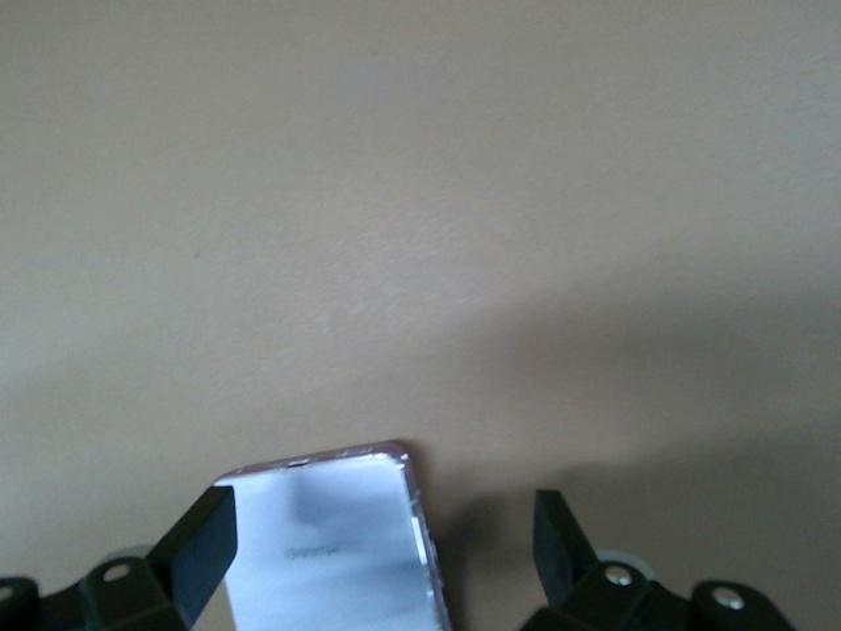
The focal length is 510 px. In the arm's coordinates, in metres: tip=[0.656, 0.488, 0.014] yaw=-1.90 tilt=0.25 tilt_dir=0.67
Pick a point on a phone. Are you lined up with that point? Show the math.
Phone: at (334, 548)
Where the gripper would land: (390, 502)
Error right in the picture: about -0.018 m
Error up in the picture: about -0.016 m
Picture right, in the arm's axes = (cos(yaw), sin(yaw)) = (cos(-1.90), sin(-1.90)) = (-0.323, -0.946)
Picture up, in the arm's axes = (-sin(yaw), cos(yaw)) = (0.946, -0.323)
Move = error right * picture right + error up * picture up = -0.018 * (-0.323, -0.946) + (-0.016) * (0.946, -0.323) = (-0.009, 0.022) m
Goal = tip + move = (0.656, 0.488) + (-0.009, 0.022) = (0.647, 0.510) m
Length of the move = sqrt((-0.009)^2 + 0.022^2) = 0.024 m
Lined up (within 0.02 m)? 0.024 >= 0.02, so no
